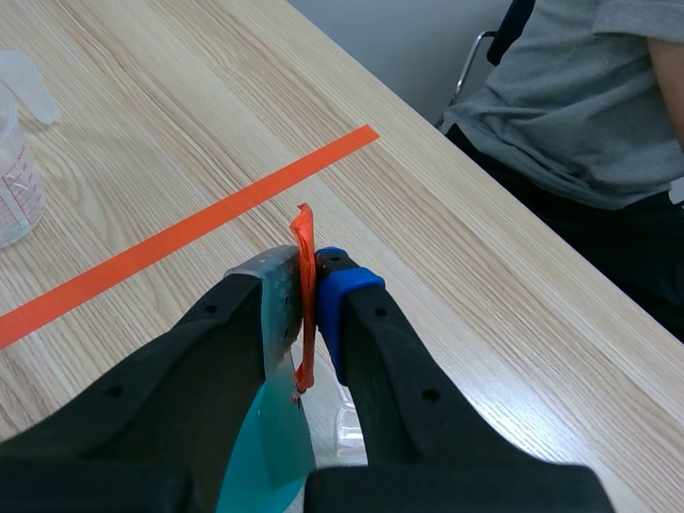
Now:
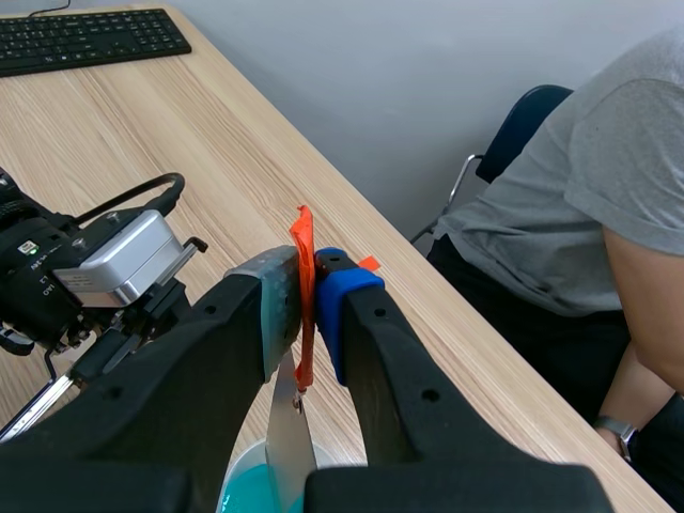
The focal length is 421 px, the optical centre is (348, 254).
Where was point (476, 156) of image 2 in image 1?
[487, 33]
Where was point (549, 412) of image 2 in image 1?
[605, 302]
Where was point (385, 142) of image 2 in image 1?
[373, 31]
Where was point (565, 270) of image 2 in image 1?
[604, 144]
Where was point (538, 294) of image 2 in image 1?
[567, 181]
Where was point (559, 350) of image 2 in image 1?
[593, 248]
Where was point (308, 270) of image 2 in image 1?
moved
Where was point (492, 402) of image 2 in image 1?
[531, 294]
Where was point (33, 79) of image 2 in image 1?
out of view
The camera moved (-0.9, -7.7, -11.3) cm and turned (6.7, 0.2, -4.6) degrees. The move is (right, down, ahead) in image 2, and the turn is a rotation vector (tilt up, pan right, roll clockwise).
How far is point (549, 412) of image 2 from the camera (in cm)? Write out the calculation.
In image 1: (605, 302)
Lens distortion: small
Without the rotation = (605, 302) rotated by (-6.7, -0.2, 4.6) degrees = (602, 374)
Parallax in x = 602 - 549 = 53 px
Pixels from centre = 602 - 348 = 254 px
Depth = (focal length * move right - pixels from centre * move ahead) / parallax = (421 * (-0.9) - 254 * (-11.3)) / 53 = (-378.9 - (-2870.2)) / 53 = 2491.3 / 53 = 47.0 cm
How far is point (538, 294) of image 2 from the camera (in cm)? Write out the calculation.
In image 1: (567, 181)
Lens distortion: small
Without the rotation = (567, 181) rotated by (-6.7, -0.2, 4.6) degrees = (566, 248)
Parallax in y = 248 - 294 = -46 px
Pixels from centre = 248 - 254 = -6 px
Depth = (focal length * move down - pixels from centre * move ahead) / parallax = (421 * (-7.7) - (-6) * (-11.3)) / (-46) = (-3241.7 - 67.8) / (-46) = -3309.5 / (-46) = 71.9 cm
